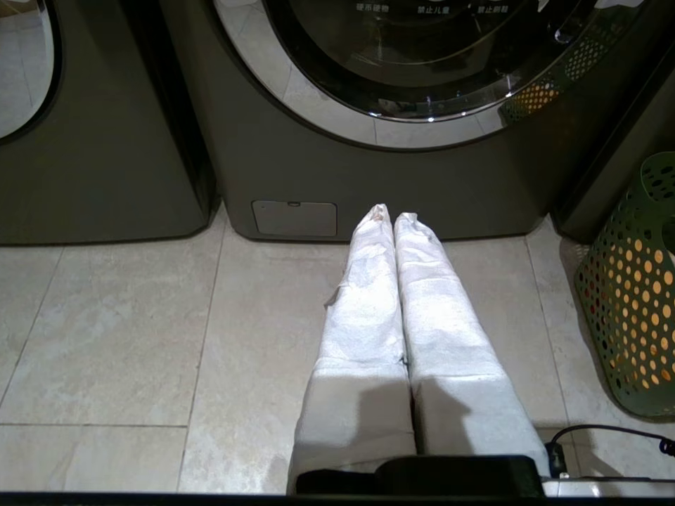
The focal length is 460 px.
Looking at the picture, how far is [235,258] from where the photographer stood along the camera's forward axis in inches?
36.58

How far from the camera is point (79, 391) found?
784 mm

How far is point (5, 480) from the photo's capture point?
71.4 centimetres

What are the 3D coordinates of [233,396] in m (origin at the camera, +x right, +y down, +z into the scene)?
(-0.178, 0.245, 0.781)

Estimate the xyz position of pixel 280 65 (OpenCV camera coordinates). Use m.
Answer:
(-0.073, -0.240, 0.585)

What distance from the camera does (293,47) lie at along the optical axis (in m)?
0.575

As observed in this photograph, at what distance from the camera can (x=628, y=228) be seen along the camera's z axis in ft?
2.273

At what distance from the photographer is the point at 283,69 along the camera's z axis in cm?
58.9

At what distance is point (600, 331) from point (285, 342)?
0.563 m

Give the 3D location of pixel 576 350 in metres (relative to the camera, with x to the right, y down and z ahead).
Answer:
(0.441, 0.180, 0.825)

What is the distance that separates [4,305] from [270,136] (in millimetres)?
616

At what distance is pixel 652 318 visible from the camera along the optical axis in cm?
63.9

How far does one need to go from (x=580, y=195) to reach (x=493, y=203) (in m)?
0.177

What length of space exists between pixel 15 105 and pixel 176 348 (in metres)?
0.448

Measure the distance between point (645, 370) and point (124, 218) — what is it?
0.922 metres

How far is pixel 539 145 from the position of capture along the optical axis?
0.729 m

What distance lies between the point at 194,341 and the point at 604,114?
0.785 meters

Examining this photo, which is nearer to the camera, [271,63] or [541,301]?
[271,63]

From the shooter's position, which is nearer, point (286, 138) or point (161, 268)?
point (286, 138)

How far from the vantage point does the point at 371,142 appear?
27.28 inches

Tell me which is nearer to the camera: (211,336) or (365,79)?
(365,79)
